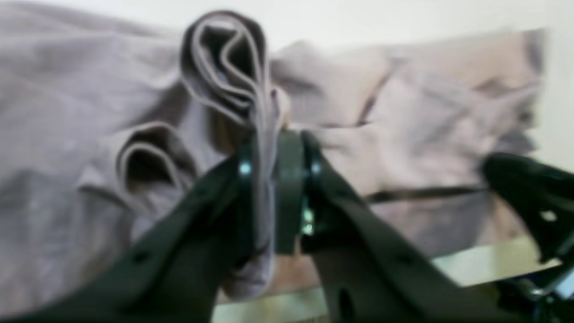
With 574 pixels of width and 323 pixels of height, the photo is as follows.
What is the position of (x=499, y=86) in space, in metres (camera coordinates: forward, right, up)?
(0.246, 0.173, 0.061)

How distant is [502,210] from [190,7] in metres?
0.297

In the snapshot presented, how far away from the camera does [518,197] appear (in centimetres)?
22.6

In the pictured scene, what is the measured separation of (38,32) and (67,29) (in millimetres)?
14

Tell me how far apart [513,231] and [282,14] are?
28.0cm

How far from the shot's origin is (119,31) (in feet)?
0.490

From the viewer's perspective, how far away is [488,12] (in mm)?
253

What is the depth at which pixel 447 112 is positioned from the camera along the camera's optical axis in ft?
0.728

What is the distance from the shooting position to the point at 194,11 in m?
0.165

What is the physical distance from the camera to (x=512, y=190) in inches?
9.01

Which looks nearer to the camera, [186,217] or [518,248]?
[186,217]

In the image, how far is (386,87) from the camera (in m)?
0.204

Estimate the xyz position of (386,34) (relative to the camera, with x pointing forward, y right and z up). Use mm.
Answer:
(217, 72, 92)

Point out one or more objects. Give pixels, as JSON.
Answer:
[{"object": "t-shirt", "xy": [31, 130]}]

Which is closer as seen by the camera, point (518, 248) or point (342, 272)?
point (342, 272)

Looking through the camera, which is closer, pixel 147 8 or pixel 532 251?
pixel 147 8

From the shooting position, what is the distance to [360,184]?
18.8cm
